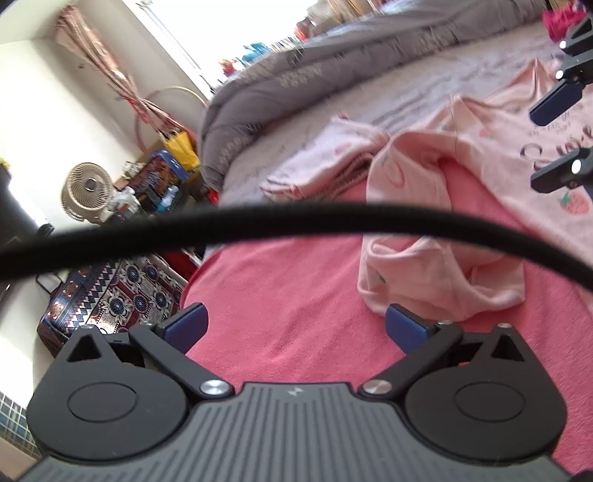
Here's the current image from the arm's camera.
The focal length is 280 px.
**Question:** How far is the red-pink towel near x=289, y=289 away from the spot at x=151, y=294? Answer in meters. Leave out the unit.
**Answer:** 1.216

**Question:** Based on this photo, what's the distance between the crumpled cuff near x=437, y=285 and the patterned cloth near x=122, y=296? Answer in meters. Leave out the unit.
**Answer:** 1.293

**Question:** How far does the camera sit from the patterned cloth near x=122, y=296? Answer in meters. Leave out the unit.
**Answer:** 1.067

**Question:** depth of the pale pink long-sleeved shirt near x=518, y=148
Answer in meters. Leave out the unit.
**Answer:** 0.223

